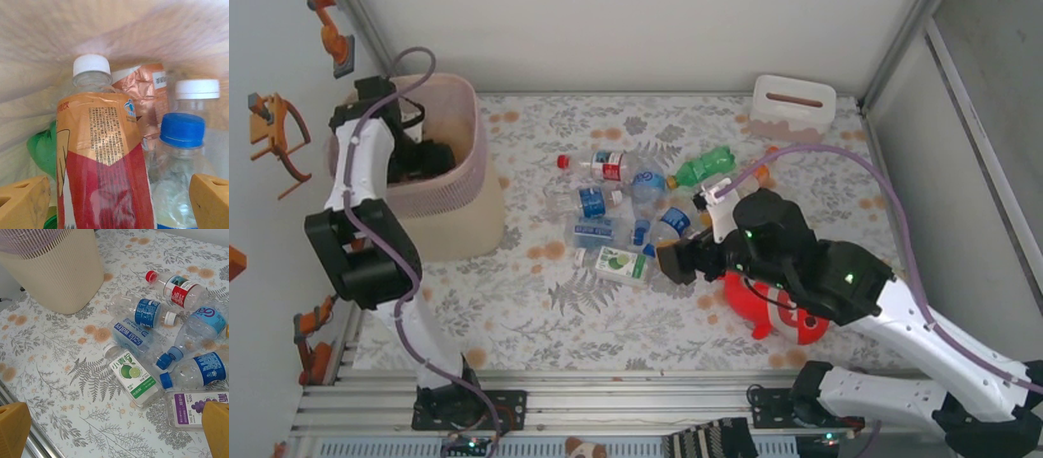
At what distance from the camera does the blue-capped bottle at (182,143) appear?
12.6 centimeters
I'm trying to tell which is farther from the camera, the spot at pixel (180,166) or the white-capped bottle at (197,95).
the white-capped bottle at (197,95)
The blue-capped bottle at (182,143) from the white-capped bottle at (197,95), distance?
5.5 centimeters
